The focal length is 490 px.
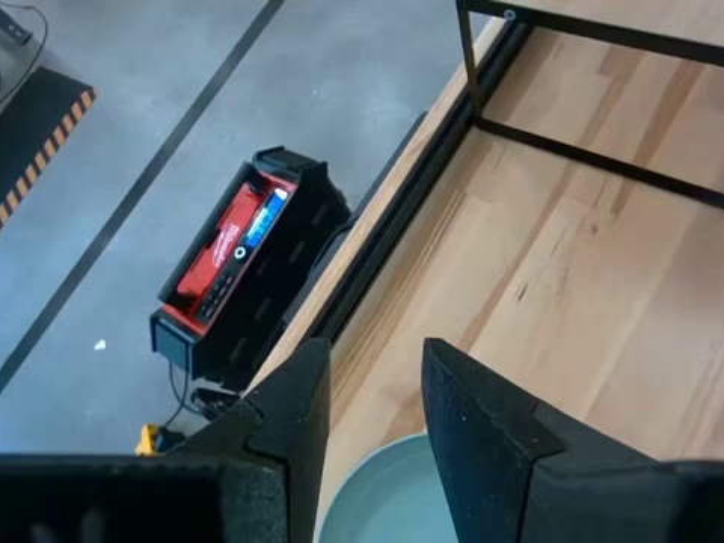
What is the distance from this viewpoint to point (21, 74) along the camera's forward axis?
7.477 ft

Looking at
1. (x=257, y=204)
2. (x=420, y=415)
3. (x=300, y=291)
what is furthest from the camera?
(x=300, y=291)

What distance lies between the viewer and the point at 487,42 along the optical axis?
450 millimetres

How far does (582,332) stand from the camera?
1.168ft

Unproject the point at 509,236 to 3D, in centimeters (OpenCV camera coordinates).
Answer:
(11.7, -2.8, 39.7)

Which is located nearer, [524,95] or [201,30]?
[524,95]

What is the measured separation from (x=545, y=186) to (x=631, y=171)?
63 mm

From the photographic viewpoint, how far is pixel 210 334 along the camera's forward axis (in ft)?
3.23

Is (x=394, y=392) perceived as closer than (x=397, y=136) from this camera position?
Yes

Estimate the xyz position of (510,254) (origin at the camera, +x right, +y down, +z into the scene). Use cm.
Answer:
(11.7, -1.4, 39.1)

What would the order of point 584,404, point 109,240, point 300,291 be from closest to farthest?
point 584,404 → point 300,291 → point 109,240

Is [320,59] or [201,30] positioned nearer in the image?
[320,59]

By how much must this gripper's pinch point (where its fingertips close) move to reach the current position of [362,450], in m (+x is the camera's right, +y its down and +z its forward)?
(-0.004, 0.115, 0.259)

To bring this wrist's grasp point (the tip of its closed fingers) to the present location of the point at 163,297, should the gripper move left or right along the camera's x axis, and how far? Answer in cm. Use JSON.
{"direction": "left", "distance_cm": 40.9}

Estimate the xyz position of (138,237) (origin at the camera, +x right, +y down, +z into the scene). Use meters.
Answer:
(-0.790, -0.120, 1.682)

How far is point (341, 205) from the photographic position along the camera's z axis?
3.920 feet

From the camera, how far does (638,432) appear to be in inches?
12.77

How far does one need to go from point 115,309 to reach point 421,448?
1.52m

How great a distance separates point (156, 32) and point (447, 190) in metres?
2.15

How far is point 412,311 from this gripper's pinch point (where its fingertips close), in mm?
289

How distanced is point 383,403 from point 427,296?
91mm

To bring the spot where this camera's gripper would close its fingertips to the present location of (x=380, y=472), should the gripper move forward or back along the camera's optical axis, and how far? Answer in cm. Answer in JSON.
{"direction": "forward", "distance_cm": 24.1}

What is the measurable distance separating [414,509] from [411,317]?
14.0cm

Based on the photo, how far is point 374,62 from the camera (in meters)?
1.65

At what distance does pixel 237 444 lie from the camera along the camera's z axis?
0.196 feet

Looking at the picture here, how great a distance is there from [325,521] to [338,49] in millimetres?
1681

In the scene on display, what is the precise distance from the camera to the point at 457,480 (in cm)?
8.4
